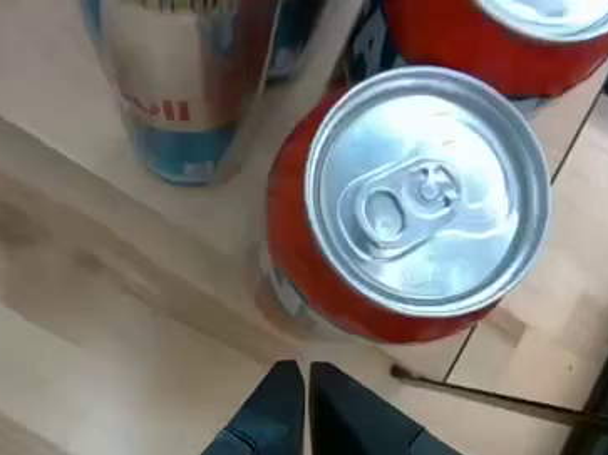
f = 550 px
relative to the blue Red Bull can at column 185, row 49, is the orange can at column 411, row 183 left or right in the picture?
Right

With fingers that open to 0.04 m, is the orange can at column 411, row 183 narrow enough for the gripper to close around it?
Nope

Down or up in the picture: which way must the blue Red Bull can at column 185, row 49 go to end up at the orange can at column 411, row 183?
Down

